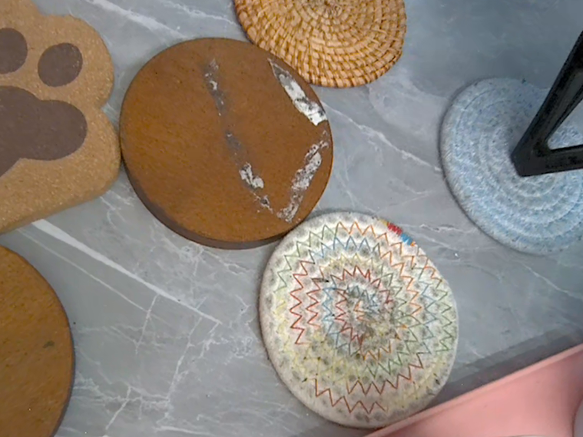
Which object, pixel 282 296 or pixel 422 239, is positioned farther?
pixel 422 239

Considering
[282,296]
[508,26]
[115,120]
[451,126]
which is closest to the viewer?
[282,296]

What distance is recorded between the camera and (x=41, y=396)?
8.07 inches

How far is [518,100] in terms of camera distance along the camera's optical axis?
1.127 ft

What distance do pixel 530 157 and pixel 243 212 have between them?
0.551 feet

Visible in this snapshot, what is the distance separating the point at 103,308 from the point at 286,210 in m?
0.099

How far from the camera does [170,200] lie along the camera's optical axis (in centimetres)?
25.1

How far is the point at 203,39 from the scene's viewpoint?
29.2 centimetres

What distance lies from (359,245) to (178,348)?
0.346 ft

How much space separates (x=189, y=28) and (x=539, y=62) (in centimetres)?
23.0

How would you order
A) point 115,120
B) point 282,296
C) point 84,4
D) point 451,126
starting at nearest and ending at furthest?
point 282,296 → point 115,120 → point 84,4 → point 451,126

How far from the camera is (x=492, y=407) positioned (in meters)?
0.260

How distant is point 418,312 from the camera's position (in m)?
0.266

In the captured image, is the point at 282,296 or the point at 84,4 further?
the point at 84,4

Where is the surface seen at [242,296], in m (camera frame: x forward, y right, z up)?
(0.254, -0.025, -0.037)

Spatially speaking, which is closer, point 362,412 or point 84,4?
point 362,412

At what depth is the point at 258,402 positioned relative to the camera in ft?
0.772

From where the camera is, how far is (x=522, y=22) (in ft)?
1.235

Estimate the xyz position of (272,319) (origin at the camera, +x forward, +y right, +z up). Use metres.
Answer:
(0.246, -0.010, -0.047)

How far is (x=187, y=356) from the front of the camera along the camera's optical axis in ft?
0.774

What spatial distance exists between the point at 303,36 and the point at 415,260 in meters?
0.138

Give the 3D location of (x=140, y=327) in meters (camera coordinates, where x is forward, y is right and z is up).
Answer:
(0.236, -0.071, -0.048)

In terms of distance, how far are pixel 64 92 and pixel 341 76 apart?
0.149 meters
